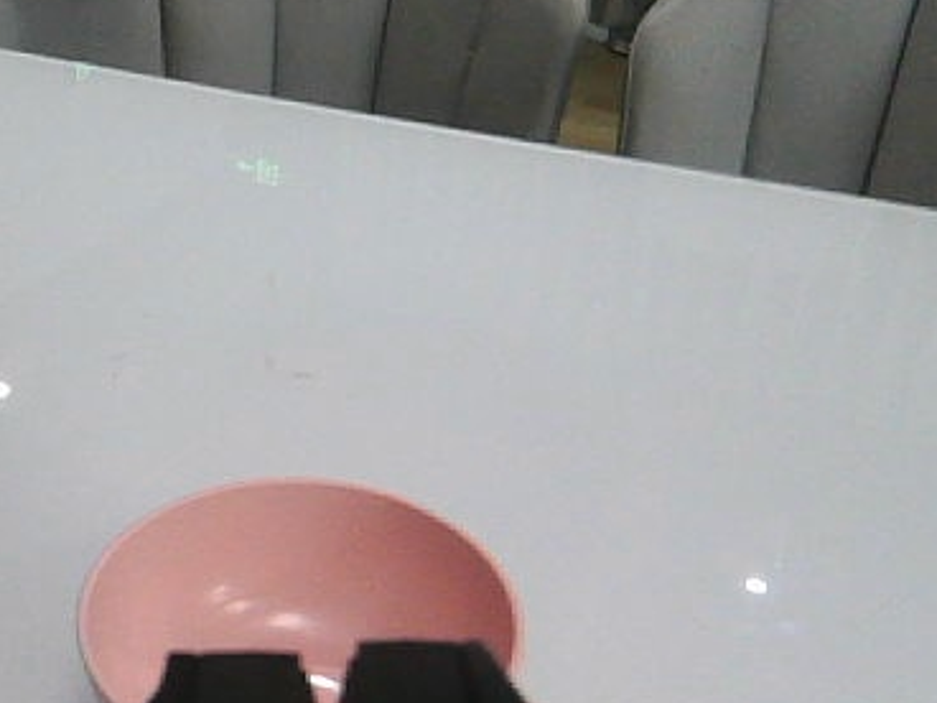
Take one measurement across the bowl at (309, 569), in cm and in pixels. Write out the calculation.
Actual size ≈ 13.3 cm
Opposite edges: (79, 614), (512, 603)
Apparent size = √((512 − 79)² + (614 − 603)²) = 433 px
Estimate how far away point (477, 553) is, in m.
0.41
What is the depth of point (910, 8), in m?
1.20
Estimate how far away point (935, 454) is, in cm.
57.7
